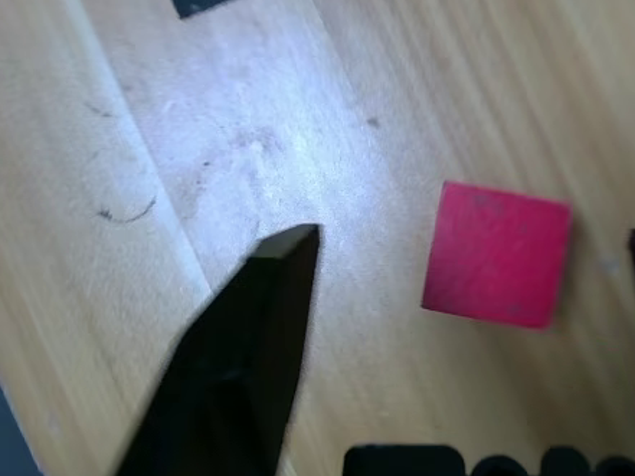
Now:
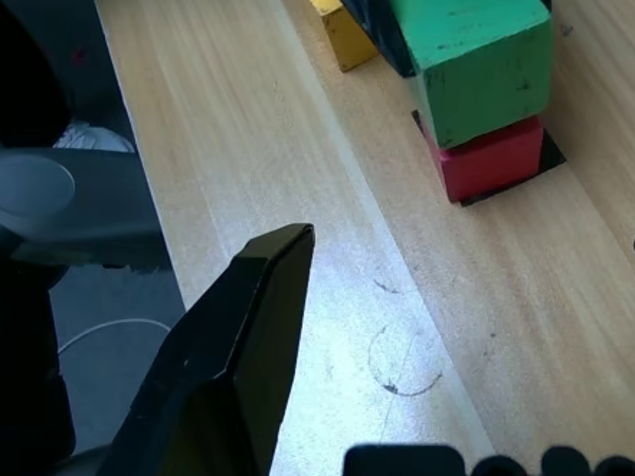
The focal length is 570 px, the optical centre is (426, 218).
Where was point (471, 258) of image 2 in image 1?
[187, 78]
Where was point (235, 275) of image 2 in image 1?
on the gripper
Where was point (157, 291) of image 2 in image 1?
hidden
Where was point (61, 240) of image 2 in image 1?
out of view
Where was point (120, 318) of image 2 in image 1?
hidden
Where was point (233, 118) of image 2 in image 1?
out of view
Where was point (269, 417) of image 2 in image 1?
on the gripper
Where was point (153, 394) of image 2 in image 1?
on the gripper
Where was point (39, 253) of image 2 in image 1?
out of view
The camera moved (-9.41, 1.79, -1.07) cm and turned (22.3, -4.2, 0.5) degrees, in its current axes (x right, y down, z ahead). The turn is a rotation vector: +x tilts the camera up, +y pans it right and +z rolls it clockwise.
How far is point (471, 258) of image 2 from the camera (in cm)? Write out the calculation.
Match in image 1: (187, 78)
Lens distortion: small
Without the rotation = (187, 78) rotated by (-22.3, 4.2, -0.5) degrees = (239, 306)
Disparity in x = 239 − 471 = -232 px
Pixels from centre = 239 − 426 = -187 px
Depth = (focal length × move right − pixels from centre × move ahead) ÷ disparity = (570 × (-9.41) − (-187) × (-1.07)) ÷ (-232) = (-5363.7 − 200.09) ÷ (-232) = -5563.79 ÷ (-232) = 24.0 cm
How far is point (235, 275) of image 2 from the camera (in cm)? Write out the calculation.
Match in image 1: it moves with the camera, so can't triangulate
Depth ≈ 9.9 cm
